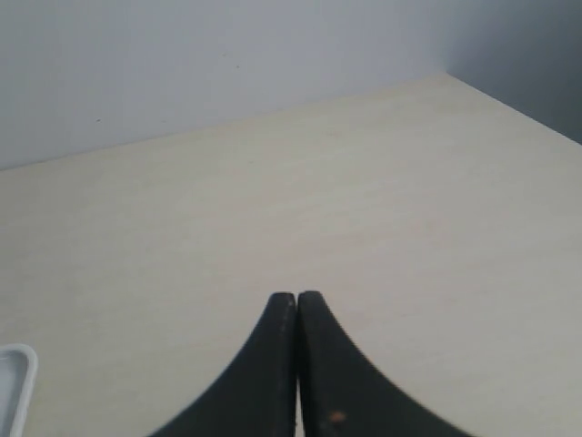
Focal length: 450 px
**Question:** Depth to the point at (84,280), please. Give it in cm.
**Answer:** About 40.6 centimetres from the camera.

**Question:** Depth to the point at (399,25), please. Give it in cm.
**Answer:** About 65.8 centimetres from the camera.

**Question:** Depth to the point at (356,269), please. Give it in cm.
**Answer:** About 37.9 centimetres from the camera.

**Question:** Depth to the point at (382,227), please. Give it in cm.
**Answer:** About 42.3 centimetres from the camera.

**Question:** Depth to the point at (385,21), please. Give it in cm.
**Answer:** About 64.9 centimetres from the camera.

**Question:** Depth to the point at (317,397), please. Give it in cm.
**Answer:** About 7.1 centimetres from the camera.

